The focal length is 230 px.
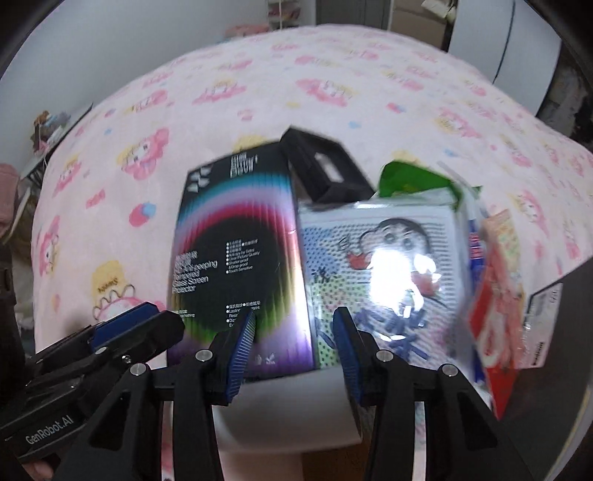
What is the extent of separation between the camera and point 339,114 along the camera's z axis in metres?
0.258

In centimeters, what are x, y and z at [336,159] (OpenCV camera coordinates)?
(4.0, -8.7, 19.7)

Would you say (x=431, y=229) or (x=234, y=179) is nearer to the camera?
(x=431, y=229)

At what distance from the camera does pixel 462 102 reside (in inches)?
12.59

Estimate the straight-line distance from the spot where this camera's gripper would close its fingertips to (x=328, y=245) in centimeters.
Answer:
5.2

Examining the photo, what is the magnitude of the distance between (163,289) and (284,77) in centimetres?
37.5

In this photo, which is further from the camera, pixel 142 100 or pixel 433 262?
pixel 142 100

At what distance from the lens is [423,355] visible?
0.366 ft

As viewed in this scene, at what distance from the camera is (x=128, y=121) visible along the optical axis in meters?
0.277

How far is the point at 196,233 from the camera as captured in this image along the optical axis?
6.53 inches

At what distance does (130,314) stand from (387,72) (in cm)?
58.7

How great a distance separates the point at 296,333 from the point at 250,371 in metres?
0.036

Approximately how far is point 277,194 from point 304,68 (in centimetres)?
35.9

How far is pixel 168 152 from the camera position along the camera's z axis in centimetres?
22.7

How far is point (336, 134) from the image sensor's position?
23.8cm

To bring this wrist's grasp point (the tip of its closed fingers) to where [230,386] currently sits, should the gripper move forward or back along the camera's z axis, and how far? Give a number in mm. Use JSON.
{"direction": "back", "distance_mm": 60}

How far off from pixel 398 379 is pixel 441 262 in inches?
3.83

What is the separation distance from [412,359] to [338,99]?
332 mm

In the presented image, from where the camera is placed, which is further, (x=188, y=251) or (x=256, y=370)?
(x=188, y=251)

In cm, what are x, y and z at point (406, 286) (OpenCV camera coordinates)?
(7.1, 2.1, 12.9)

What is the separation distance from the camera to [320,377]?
0.109 meters

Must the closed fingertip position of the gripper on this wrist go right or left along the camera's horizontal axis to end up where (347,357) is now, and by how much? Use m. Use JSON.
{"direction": "right", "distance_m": 0.021}

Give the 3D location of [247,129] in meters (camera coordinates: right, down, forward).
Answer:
(-0.055, -0.145, 0.237)

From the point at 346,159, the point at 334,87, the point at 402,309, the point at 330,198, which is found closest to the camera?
the point at 402,309

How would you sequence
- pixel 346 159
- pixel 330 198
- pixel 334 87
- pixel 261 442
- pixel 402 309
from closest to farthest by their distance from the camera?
pixel 261 442 < pixel 402 309 < pixel 330 198 < pixel 346 159 < pixel 334 87

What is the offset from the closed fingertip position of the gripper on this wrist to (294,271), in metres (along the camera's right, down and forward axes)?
(-0.001, -0.025, 0.009)

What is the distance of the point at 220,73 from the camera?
1.106ft
